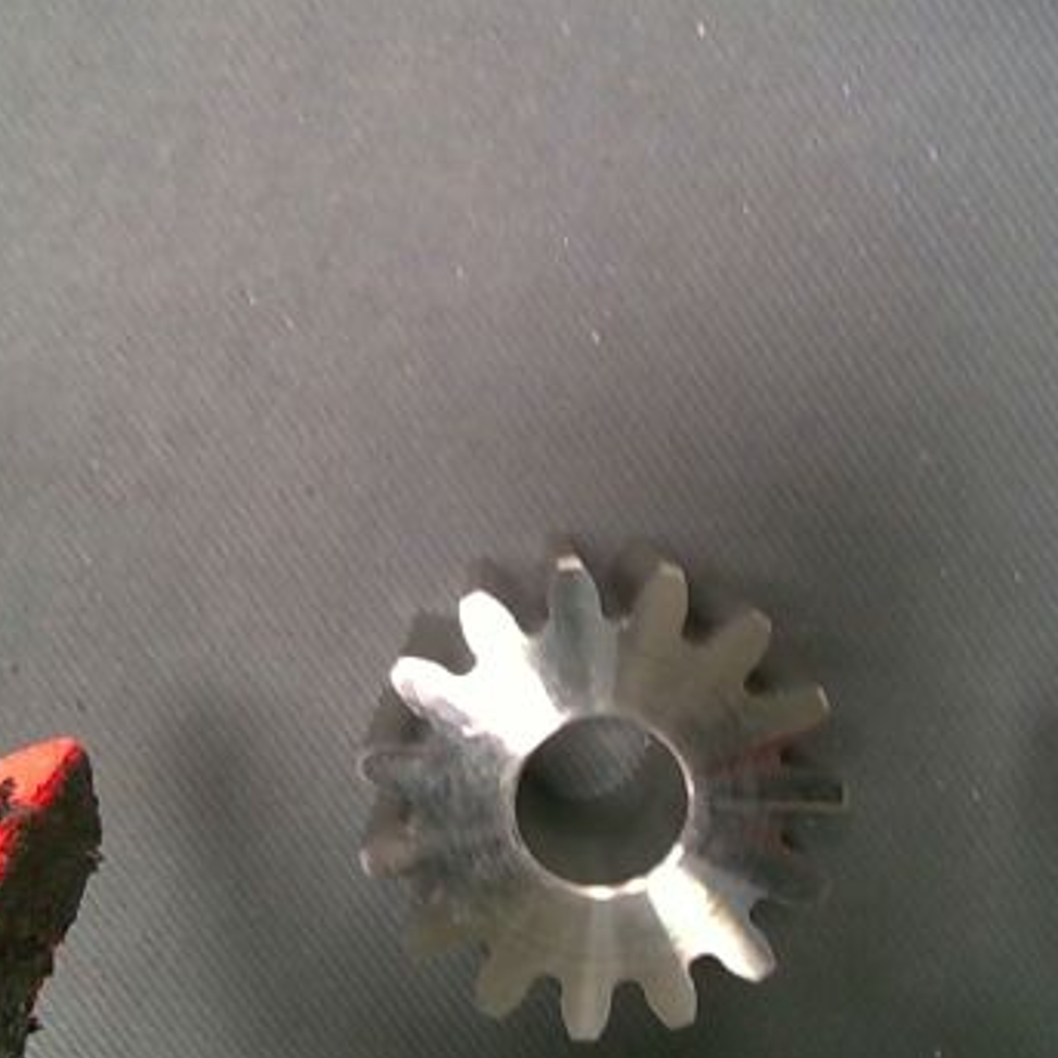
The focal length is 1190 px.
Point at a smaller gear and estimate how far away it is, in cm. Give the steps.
Pixel: (479, 775)
Endpoints: (396, 728), (806, 865)
Size in the image = sqrt((806 - 396)^2 + (865 - 728)^2) = 432 px
Real size ≈ 3.7 cm
Distance from the camera = focal length * real size / size in the image = 1190 * 3.7 / 432 = 10.2 cm
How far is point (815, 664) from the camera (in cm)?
12.5
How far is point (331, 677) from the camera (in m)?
0.12
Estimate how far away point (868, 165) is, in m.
0.12
